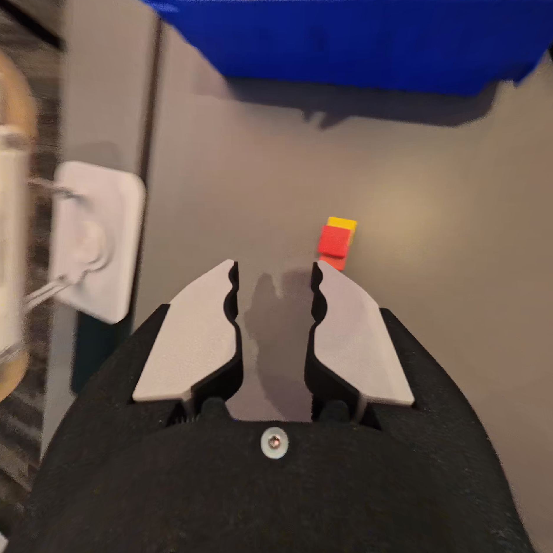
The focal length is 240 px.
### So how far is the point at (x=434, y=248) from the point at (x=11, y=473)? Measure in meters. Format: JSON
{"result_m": 3.271}

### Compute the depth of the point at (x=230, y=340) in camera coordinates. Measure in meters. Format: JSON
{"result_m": 0.078}

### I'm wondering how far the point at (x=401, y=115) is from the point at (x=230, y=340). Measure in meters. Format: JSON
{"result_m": 0.270}

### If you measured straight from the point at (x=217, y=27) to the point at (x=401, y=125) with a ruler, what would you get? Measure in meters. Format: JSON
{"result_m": 0.185}

